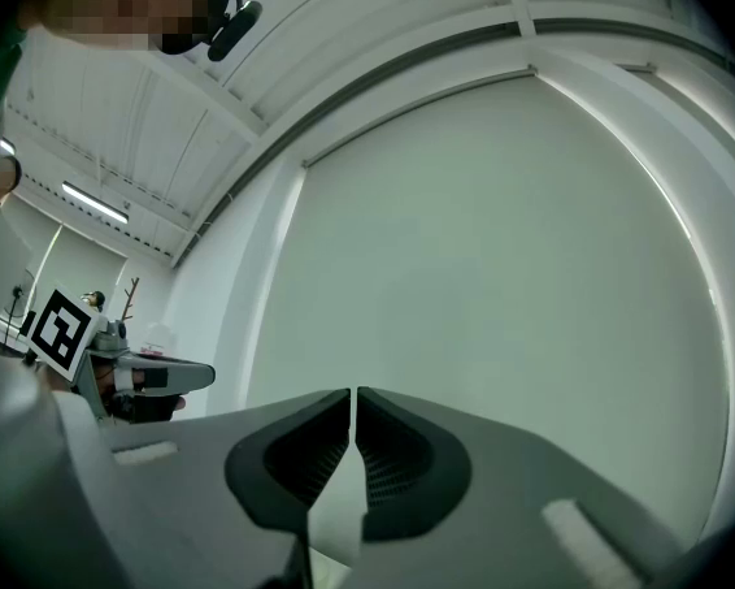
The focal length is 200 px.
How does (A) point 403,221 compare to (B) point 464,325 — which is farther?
(A) point 403,221

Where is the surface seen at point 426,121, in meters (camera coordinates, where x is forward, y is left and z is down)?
(0.822, -0.324, -0.910)

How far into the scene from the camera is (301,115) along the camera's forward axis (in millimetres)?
1100

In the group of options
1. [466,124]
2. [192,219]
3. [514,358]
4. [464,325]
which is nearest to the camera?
[514,358]

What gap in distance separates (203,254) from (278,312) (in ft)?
5.494

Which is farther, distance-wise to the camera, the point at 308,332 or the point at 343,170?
the point at 343,170

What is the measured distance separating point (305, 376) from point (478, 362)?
0.517 meters

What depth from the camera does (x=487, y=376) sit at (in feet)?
1.217

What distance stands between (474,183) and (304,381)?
2.833 feet

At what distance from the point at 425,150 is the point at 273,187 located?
92.8cm

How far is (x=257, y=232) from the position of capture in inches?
37.87

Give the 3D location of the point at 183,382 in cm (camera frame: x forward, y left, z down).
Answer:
(13.9, 18.1, 8.9)

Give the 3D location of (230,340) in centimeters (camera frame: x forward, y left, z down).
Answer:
(75.7, 61.4, 20.6)

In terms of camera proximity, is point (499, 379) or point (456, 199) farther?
point (456, 199)

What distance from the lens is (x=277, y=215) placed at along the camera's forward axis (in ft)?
3.519

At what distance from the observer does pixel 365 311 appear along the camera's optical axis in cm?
58.8

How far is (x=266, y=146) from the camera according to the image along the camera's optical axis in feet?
4.287

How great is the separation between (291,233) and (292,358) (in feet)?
2.271

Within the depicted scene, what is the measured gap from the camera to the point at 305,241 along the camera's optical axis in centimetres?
91.0

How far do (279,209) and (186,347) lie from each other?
1.119 metres

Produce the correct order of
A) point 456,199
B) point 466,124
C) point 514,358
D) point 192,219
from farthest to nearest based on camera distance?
point 192,219
point 466,124
point 456,199
point 514,358

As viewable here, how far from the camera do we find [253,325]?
0.843 m

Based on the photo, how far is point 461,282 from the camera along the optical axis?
475 mm
